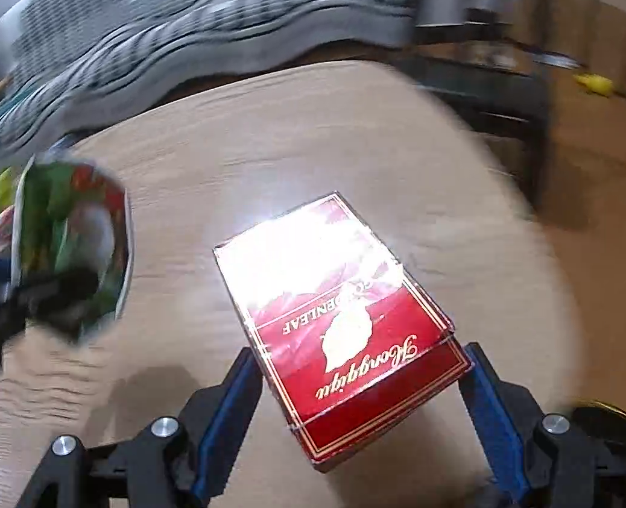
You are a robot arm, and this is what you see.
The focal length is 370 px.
Query: Okay, the red box seen at (341, 326) versus the cup seen at (70, 241): which one's closer to the camera?
Result: red box
Query: Straight-line distance, the red box seen at (341, 326) to the spot at pixel (388, 446)? Measure in mm. Leave out the unit.
Result: 87
Query: How far into the scene is the spot at pixel (107, 287), counting from the camera? Measure in mm. Leave out the unit.
Result: 149
Query: Work out how far the spot at pixel (205, 268) is from the camera's viewpoint. Measure in mm. Leave out the unit.
Result: 245
Query: between the spot at pixel (335, 15) and the spot at pixel (388, 397) which is further from camera
Result: spot at pixel (335, 15)
Query: Which lies at a shorter distance from the camera: the spot at pixel (227, 435) or the spot at pixel (75, 254)?
Result: spot at pixel (227, 435)
Query: what's the real distance the spot at pixel (107, 287) to the cup seen at (70, 241)
Measure in mm. Leave out the unit.
Result: 27
